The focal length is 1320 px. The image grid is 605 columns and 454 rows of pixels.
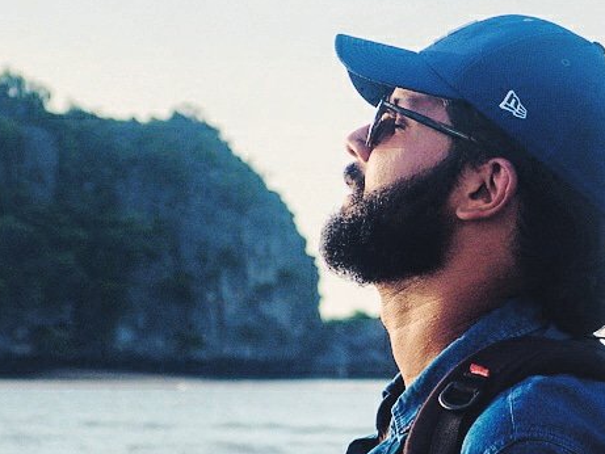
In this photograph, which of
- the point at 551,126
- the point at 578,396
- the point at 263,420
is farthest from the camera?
the point at 263,420

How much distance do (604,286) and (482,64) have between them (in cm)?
36

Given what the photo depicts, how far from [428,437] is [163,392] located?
78807 millimetres

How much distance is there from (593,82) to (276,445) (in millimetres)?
27330

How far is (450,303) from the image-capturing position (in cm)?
186

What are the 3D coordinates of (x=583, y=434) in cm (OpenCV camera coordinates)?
(31, 23, 142)

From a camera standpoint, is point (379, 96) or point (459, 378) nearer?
point (459, 378)

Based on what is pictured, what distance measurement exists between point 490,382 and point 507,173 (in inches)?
14.5

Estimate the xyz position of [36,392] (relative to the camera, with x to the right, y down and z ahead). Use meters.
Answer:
(-13.67, 8.54, 68.56)

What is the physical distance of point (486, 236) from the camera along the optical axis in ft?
6.03

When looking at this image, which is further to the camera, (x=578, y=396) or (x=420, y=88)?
(x=420, y=88)

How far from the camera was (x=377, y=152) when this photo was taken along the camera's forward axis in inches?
76.0

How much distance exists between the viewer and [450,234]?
184 cm

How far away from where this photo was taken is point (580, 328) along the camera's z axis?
182cm

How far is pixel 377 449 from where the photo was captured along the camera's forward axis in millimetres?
1785

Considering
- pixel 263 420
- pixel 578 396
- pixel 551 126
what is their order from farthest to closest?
pixel 263 420 > pixel 551 126 > pixel 578 396

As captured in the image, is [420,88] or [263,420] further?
[263,420]

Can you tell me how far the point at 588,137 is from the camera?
1801 millimetres

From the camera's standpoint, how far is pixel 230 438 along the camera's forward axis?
102ft

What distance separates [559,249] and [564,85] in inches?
9.0

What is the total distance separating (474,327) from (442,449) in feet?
0.91

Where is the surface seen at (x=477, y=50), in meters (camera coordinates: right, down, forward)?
(0.24, -0.25, 1.83)

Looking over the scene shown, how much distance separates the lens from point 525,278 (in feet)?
5.98
